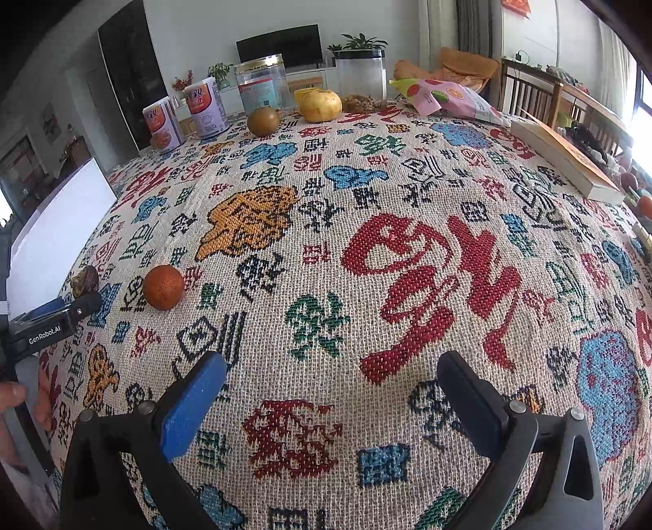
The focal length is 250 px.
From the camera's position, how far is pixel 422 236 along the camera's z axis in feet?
0.545

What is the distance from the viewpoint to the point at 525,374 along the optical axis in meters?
0.098

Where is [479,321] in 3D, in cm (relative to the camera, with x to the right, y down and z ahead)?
(8.4, 2.3, 12.3)

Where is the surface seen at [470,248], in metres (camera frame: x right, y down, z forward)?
(0.097, -0.023, 0.154)

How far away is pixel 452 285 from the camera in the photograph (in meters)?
0.139

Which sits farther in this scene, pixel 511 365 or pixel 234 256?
pixel 234 256

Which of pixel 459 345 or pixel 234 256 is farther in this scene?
pixel 234 256

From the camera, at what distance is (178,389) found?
0.072 metres

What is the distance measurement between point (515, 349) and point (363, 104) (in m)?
0.407

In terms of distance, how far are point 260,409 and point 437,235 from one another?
156 mm

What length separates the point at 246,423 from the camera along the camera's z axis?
0.346ft

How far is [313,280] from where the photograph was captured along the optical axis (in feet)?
0.503

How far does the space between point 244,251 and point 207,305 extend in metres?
0.050

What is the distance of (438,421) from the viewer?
0.096m

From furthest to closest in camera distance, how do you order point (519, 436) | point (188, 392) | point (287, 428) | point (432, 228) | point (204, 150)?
point (204, 150) > point (432, 228) > point (287, 428) > point (188, 392) > point (519, 436)

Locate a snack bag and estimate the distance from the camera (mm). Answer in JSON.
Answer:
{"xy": [448, 98], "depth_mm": 290}

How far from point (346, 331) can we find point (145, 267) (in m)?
0.190

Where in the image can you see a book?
(566, 159)

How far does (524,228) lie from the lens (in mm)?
162
